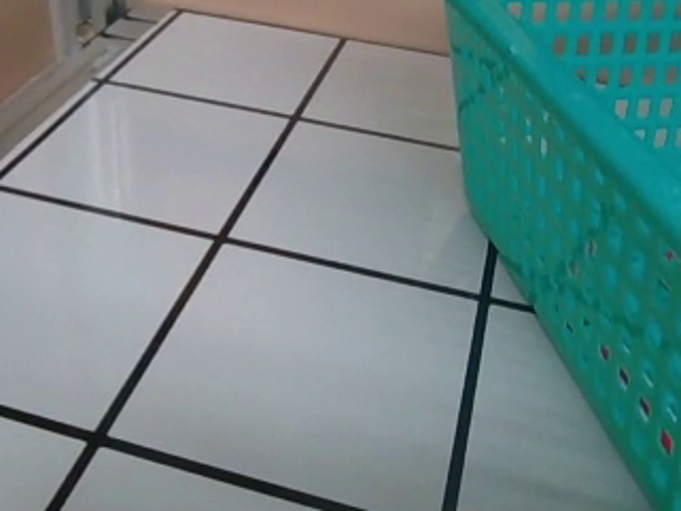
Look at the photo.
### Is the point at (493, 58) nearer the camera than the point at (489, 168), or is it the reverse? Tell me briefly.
Going with the point at (493, 58).

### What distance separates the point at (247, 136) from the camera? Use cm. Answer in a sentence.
It's roughly 37.8 cm from the lens.

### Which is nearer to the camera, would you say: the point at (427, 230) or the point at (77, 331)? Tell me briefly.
the point at (77, 331)

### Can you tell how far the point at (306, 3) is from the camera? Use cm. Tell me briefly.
50.5 cm from the camera.

